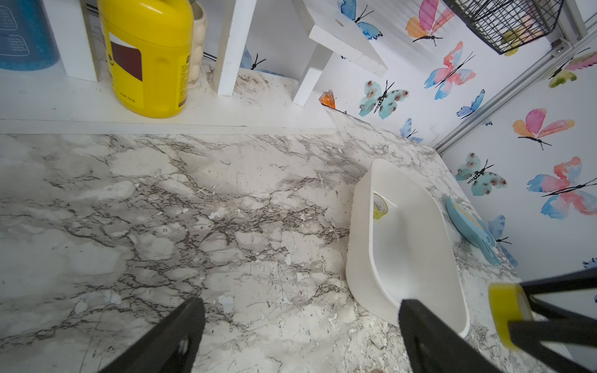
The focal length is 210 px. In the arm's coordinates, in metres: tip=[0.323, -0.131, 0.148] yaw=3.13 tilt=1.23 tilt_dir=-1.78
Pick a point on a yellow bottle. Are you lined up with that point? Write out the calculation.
Yellow bottle: pixel (146, 27)
Where the gripper would land if lowered straight down: (229, 345)
Offset right in the picture ≈ -0.140 m
Offset up in the picture ≈ 0.187 m
Picture right, in the arm's axes = (cos(yaw), sin(yaw)) = (cos(3.13), sin(3.13)) = (-1.000, 0.012)
Picture up, in the arm's axes = (-sin(yaw), cos(yaw)) = (-0.012, -1.000)
Move = offset right × picture right + offset up × picture up = -0.140 × (-1.000, 0.012) + 0.187 × (-0.012, -1.000) = (0.138, -0.189) m
Goal = tip + move = (0.323, -0.131) + (0.138, -0.189) = (0.461, -0.320) m
Length of the move = √(0.138² + (-0.189)²) = 0.234 m
Lined up (within 0.02 m)? 0.234 ≥ 0.02, so no
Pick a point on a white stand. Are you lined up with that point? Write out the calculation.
White stand: pixel (239, 16)
Where the gripper would land if lowered straight down: (229, 345)
Offset right in the picture ≈ -0.084 m (measured in the arm's xy plane; from this camera angle, the point appears right of the landing spot)
Offset up in the picture ≈ 0.288 m
Picture right, in the arm's axes = (cos(yaw), sin(yaw)) = (cos(3.13), sin(3.13)) = (-1.000, 0.012)
Picture up, in the arm's axes = (-sin(yaw), cos(yaw)) = (-0.012, -1.000)
Move = offset right × picture right + offset up × picture up = -0.084 × (-1.000, 0.012) + 0.288 × (-0.012, -1.000) = (0.081, -0.289) m
Goal = tip + move = (0.323, -0.131) + (0.081, -0.289) = (0.404, -0.420) m
Length of the move = √(0.081² + (-0.289)²) = 0.300 m
Lined up (within 0.02 m)? 0.300 ≥ 0.02, so no
